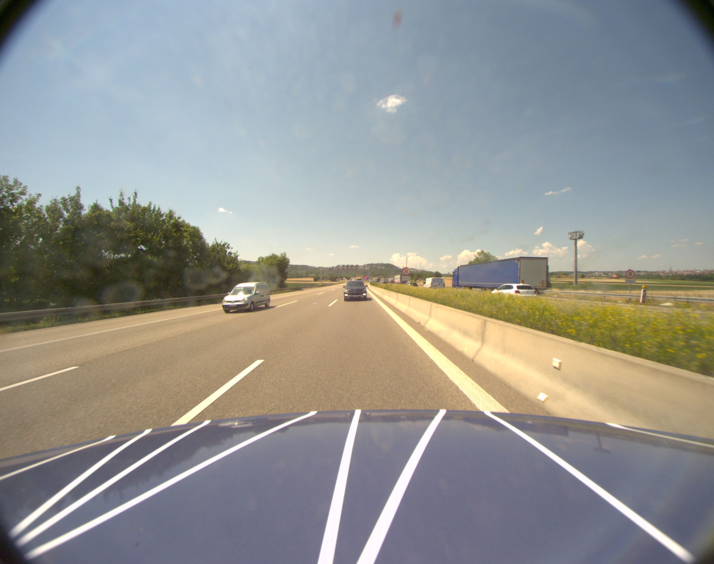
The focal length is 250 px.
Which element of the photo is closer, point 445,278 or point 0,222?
point 0,222

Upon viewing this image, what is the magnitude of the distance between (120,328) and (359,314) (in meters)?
10.4

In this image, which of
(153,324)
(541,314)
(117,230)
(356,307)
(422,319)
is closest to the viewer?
(541,314)

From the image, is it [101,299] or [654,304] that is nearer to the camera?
[101,299]

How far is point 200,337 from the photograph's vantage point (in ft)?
26.9

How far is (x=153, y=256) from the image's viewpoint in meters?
20.7

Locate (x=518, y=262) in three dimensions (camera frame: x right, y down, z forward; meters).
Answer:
(14.58, -2.04, 22.83)

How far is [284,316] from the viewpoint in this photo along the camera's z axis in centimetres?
1302

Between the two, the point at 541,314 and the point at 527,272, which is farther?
the point at 527,272

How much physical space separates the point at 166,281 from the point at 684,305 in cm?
3972

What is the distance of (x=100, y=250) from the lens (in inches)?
671

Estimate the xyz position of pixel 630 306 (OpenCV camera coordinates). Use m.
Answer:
(20.16, 1.58, 18.61)

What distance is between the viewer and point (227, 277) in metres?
31.9

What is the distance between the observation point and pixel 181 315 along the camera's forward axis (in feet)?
49.3

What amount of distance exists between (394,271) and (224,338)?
16.3 meters

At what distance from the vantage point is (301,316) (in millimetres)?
12431

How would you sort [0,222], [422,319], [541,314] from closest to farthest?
[0,222], [541,314], [422,319]

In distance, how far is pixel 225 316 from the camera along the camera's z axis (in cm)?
1370

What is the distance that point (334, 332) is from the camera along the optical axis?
27.9ft

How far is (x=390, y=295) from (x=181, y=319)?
13.0 m

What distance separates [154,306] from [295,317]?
11.2 metres

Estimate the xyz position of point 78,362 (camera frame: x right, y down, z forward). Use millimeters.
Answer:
(-6587, 1818, 5909)

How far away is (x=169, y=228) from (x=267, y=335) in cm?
2100
